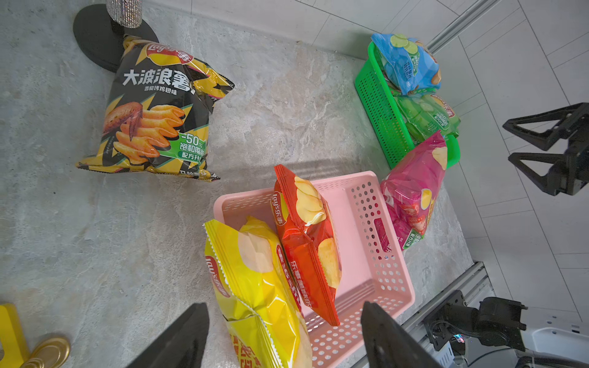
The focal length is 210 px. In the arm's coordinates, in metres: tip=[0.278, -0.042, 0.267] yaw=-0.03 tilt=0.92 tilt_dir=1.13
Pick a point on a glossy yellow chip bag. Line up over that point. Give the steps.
Glossy yellow chip bag: at (256, 295)
Where the gripper would land: (237, 294)
Gap right in the image ~ 0.015 m
Gap up in the image ~ -0.002 m
Image right, in the arm's axes = (cos(yaw), sin(yaw)) = (cos(-0.03), sin(-0.03)) = (1.000, -0.030)
Image up, in the arm's axes = (-sin(yaw), cos(yaw)) = (0.030, 1.000)
Move = gap right * image right + gap up * image up = 0.015 * (1.000, -0.030) + (-0.002) * (0.030, 1.000) = (0.015, -0.002) m
Goal = tip + move = (0.278, -0.042) + (0.015, -0.002) = (0.293, -0.044) m
Length of the move = sqrt(0.015**2 + (-0.002)**2) = 0.015 m
Lined up before the move (within 0.02 m)? 0.015 < 0.02, so yes
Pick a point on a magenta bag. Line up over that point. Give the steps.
Magenta bag: at (409, 188)
Where the gripper would land: (237, 294)
Gap right in the image ~ 0.342 m
Gap up in the image ~ 0.160 m
Image right, in the arm's axes = (cos(yaw), sin(yaw)) = (cos(-0.03), sin(-0.03)) = (1.000, -0.030)
Image up, in the arm's axes = (-sin(yaw), cos(yaw)) = (0.030, 1.000)
Move = gap right * image right + gap up * image up = 0.342 * (1.000, -0.030) + 0.160 * (0.030, 1.000) = (0.347, 0.150) m
Goal = tip + move = (0.278, -0.042) + (0.347, 0.150) = (0.625, 0.108) m
Length of the move = sqrt(0.347**2 + 0.150**2) = 0.378 m
Lined up before the move (within 0.02 m)? 0.378 >= 0.02, so no
